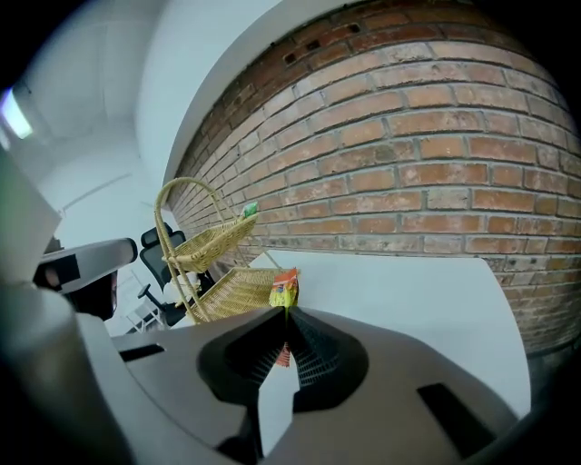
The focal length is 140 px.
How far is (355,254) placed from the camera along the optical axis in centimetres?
41.2

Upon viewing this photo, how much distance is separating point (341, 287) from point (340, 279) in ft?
0.10

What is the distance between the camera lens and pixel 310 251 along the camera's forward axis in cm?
51.4

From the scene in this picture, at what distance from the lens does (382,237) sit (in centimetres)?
34.0

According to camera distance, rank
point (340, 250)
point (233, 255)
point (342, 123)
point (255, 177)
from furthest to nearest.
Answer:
point (233, 255), point (255, 177), point (340, 250), point (342, 123)

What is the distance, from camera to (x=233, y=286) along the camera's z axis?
0.40 m

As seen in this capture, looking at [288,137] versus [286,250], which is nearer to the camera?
[288,137]

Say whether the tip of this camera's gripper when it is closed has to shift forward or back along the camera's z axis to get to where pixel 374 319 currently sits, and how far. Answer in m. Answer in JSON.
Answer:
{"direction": "forward", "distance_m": 0.108}

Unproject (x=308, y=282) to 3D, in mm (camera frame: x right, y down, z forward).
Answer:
(55, 118, 371)

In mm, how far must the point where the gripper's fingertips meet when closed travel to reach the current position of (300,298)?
242

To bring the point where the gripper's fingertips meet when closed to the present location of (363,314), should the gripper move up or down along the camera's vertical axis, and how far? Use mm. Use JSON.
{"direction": "down", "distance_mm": 93}

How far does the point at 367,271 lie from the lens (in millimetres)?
335

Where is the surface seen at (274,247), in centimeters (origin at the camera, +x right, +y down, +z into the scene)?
(-6.3, 3.3, 62.9)

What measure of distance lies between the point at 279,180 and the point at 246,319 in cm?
44.5

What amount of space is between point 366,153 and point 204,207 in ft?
3.24

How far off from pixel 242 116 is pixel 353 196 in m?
0.48

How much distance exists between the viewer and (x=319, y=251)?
49.2 centimetres

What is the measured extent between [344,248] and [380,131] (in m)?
0.34

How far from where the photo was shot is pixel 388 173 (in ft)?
0.86

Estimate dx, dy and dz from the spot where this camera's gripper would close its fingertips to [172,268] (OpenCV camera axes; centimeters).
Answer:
(-21.0, -0.1, 10.5)

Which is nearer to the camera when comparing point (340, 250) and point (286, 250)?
point (340, 250)

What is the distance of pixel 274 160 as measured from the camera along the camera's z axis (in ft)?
1.36

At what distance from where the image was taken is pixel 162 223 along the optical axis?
174mm

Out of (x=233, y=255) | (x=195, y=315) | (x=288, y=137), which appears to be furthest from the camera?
(x=233, y=255)

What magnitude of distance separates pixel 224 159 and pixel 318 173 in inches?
17.75

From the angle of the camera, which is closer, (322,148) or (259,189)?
(322,148)

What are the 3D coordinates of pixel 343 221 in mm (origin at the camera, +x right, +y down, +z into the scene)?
(163, -57, 387)
